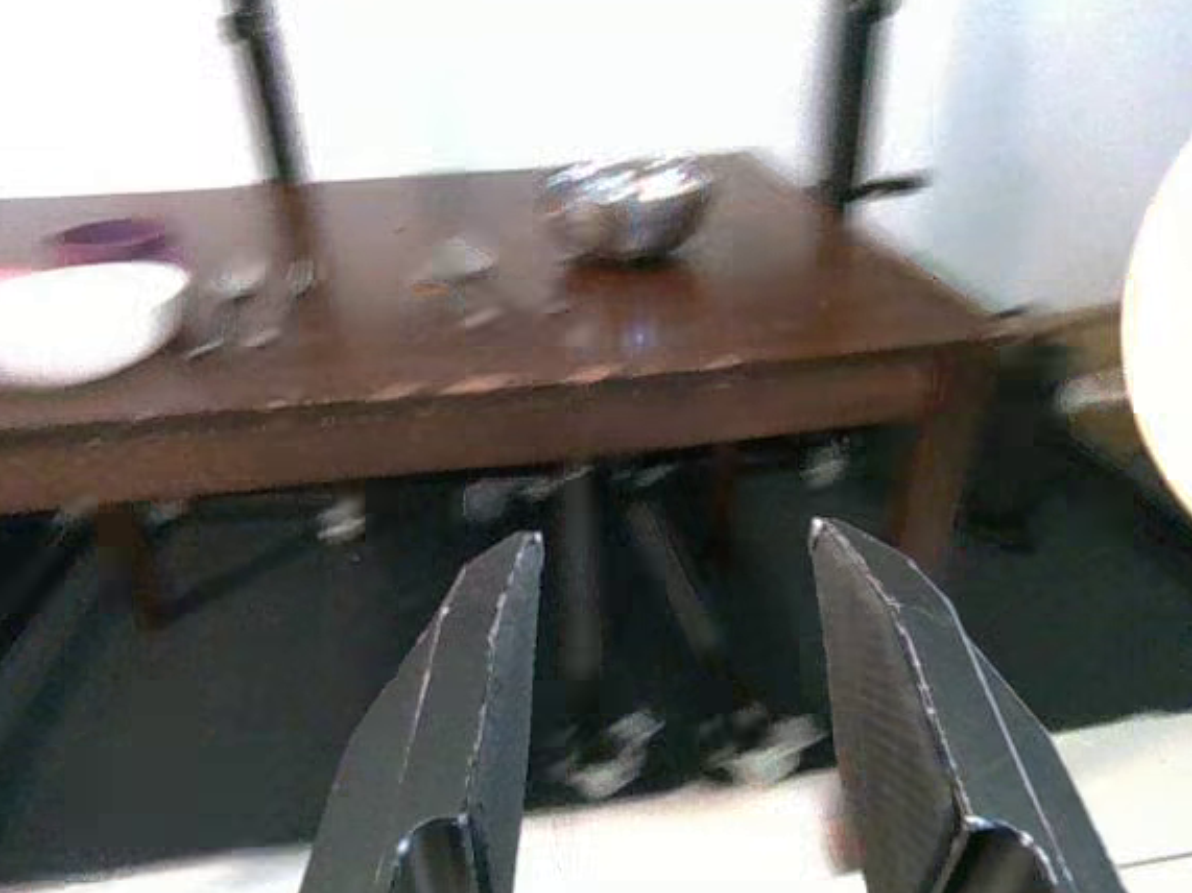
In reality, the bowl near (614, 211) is 141 millimetres wide.
